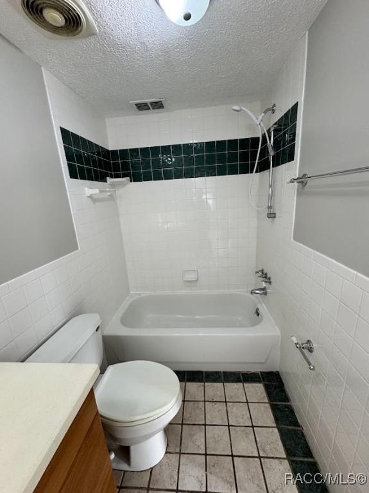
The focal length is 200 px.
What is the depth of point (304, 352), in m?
1.125
